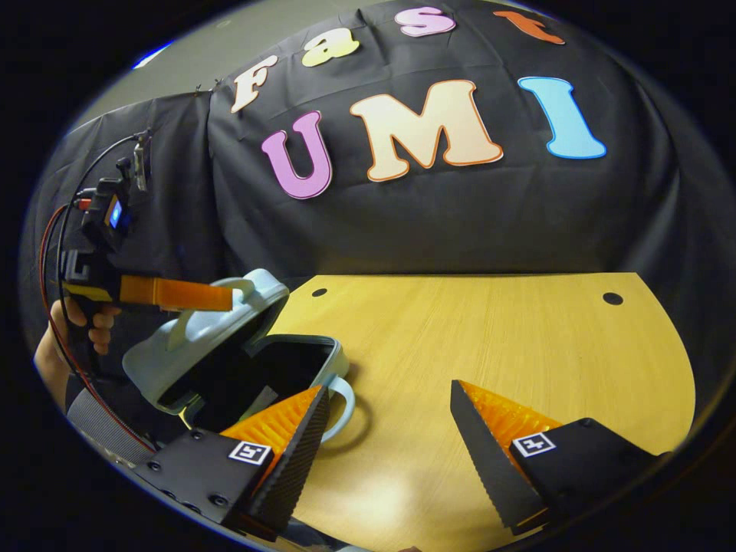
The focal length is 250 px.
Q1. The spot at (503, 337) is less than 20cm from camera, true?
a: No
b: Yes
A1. a

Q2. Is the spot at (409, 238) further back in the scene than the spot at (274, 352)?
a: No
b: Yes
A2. b

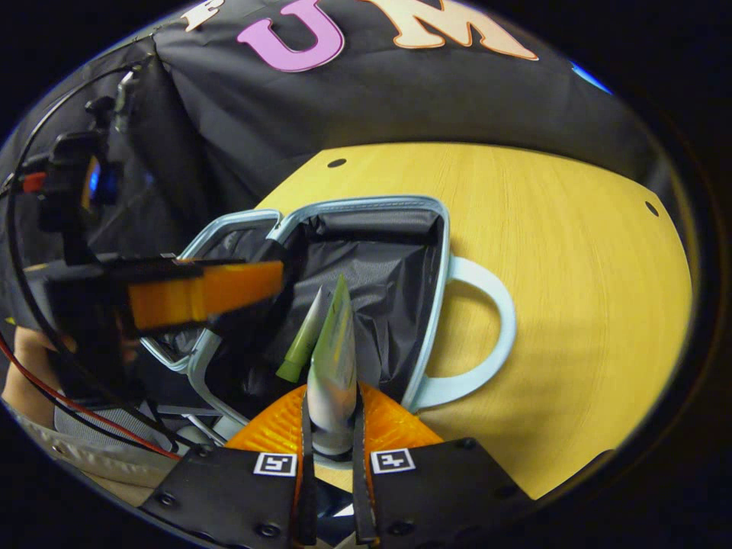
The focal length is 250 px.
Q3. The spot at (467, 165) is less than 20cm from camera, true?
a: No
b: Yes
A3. a

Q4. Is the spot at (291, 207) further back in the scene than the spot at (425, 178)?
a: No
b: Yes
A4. b

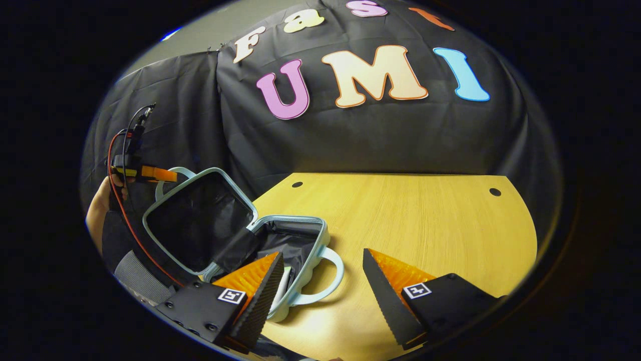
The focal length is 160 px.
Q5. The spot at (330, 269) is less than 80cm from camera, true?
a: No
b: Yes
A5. b

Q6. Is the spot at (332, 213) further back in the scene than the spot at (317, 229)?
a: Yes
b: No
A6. a

